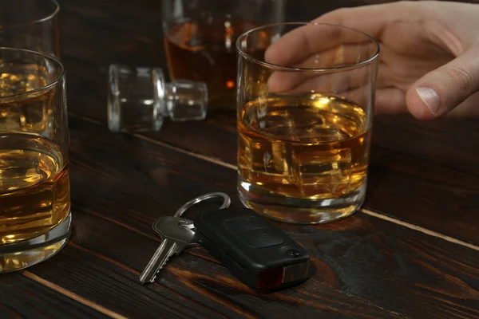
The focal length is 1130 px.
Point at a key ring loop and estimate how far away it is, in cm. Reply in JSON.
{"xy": [203, 198], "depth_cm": 64.1}
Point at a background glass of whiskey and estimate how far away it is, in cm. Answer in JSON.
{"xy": [304, 120], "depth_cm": 62.4}
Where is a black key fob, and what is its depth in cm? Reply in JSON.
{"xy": [252, 248], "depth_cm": 56.5}
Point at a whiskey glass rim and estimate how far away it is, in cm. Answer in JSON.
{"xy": [308, 69], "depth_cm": 58.8}
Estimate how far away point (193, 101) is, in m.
0.745
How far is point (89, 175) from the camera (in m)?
0.675
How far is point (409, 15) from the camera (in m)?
0.732
